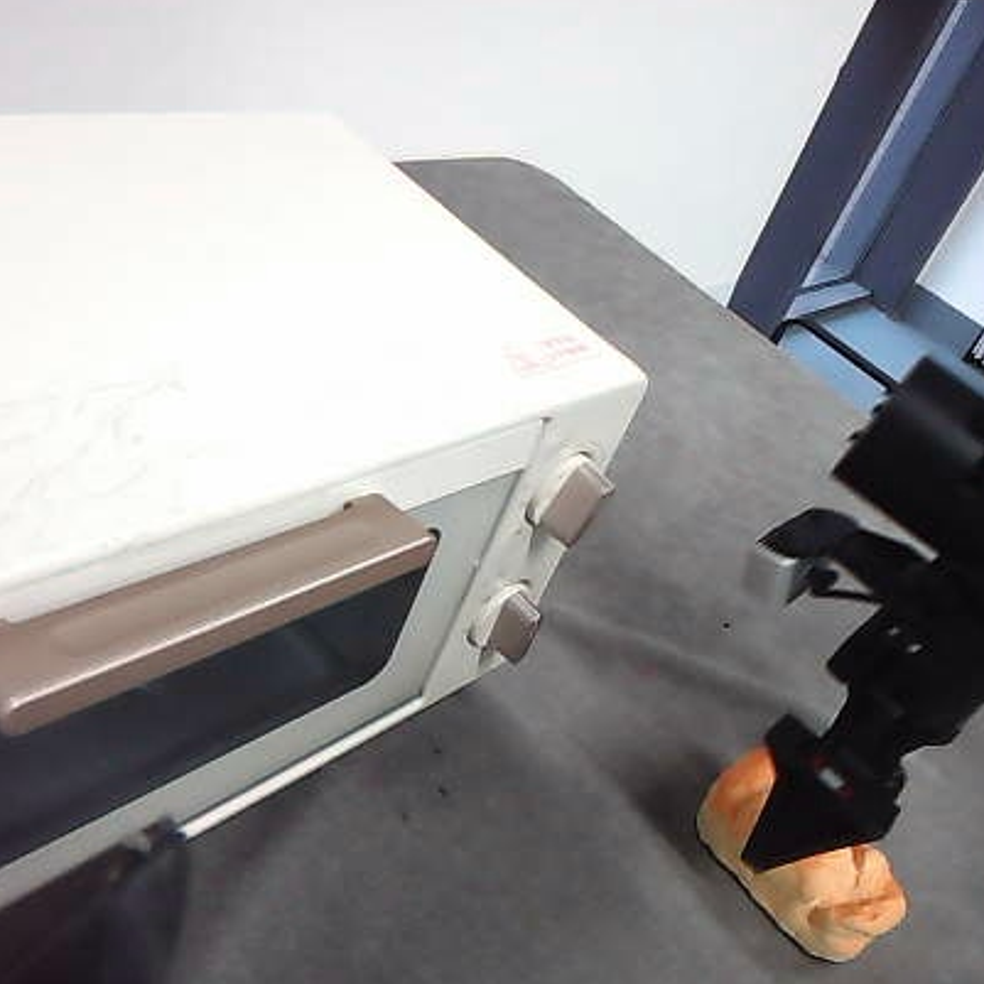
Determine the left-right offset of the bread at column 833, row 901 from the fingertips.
right: 4.2 inches
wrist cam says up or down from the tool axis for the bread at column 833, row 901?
down
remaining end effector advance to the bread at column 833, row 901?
approximately 12.6 inches
